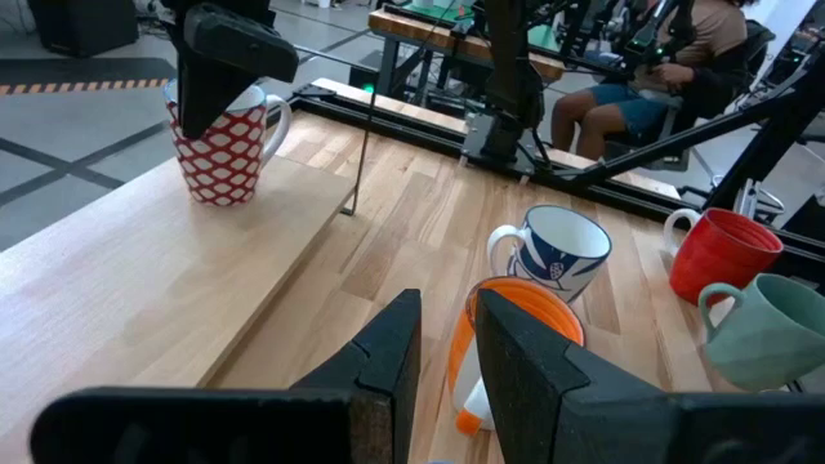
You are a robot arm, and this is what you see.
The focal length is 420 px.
If you rotated the image a full 360 degrees, which side of the pale green mug at (766, 342) would the blue mug at (562, 251) be on, right or left?
left

Would tapping the pale green mug at (766, 342) from the right move it closer to the middle of the image?
yes

